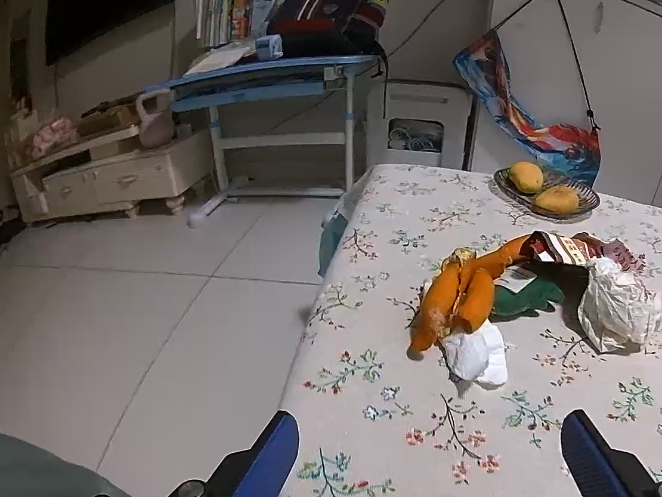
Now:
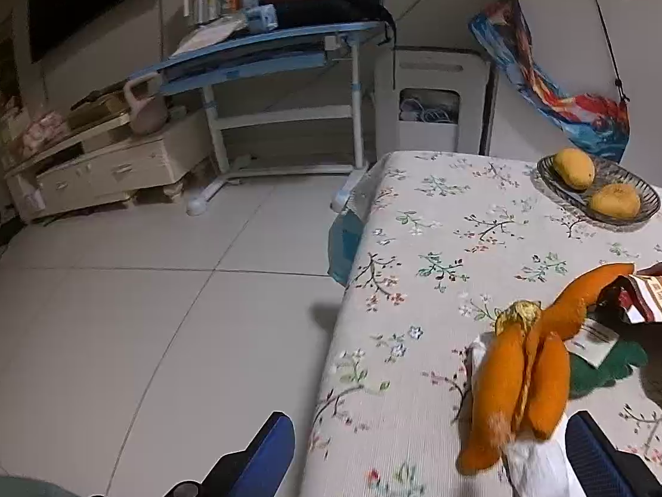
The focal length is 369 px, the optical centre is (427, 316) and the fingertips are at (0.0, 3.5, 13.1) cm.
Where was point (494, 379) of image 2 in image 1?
[435, 290]
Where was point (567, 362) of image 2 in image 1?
[492, 286]
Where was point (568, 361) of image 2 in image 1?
[493, 286]
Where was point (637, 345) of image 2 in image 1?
[554, 285]
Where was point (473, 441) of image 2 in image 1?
[419, 334]
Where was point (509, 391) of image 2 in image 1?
[445, 297]
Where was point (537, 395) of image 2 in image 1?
[466, 302]
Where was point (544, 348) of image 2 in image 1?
[475, 276]
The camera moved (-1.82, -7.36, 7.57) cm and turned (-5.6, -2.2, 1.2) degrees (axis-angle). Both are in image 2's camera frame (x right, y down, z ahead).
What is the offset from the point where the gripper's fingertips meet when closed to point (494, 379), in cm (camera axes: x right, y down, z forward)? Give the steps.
Match in image 1: (435, 290)
Lens distortion: small
With the camera's turn undone = (435, 290) rotated by (5.6, 2.2, -1.2) degrees = (448, 253)
Disparity in y = 253 − 379 = -126 px
Pixels from centre = 253 − 316 = -63 px
Depth = (focal length × move down − pixels from centre × move ahead) / disparity = (369 × (-7.36) − (-63) × 7.57) / (-126) = (-2715.84 − (-476.91)) / (-126) = -2238.93 / (-126) = 17.8 cm
Right of the camera = (x − centre x) × depth / focal length = (494 − 427) × 17.8 / 369 = 3.2 cm
Down from the camera = (y − centre y) × depth / focal length = (379 − 316) × 17.8 / 369 = 3.0 cm
Offset = (right, down, depth) − fingertips = (3.2, 3.0, 17.8) − (0.0, 3.5, 13.1) = (3.2, -0.5, 4.7) cm
Would the fingertips close on that exact spot? no
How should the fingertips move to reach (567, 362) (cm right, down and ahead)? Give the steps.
Match in image 1: (492, 286)
Lens distortion: small
With the camera's turn undone = (492, 286) rotated by (5.6, 2.2, -1.2) degrees = (507, 247)
Disparity in y = 247 − 362 = -115 px
Pixels from centre = 247 − 316 = -69 px
Depth = (focal length × move down − pixels from centre × move ahead) / disparity = (369 × (-7.36) − (-69) × 7.57) / (-115) = (-2715.84 − (-522.33)) / (-115) = -2193.51 / (-115) = 19.1 cm
Right of the camera ≈ 7.7 cm
Down from the camera ≈ 2.5 cm
Offset = (right, down, depth) − fingertips = (7.7, 2.5, 19.1) − (0.0, 3.5, 13.1) = (7.7, -1.0, 6.0) cm
Would the fingertips close on that exact spot? no
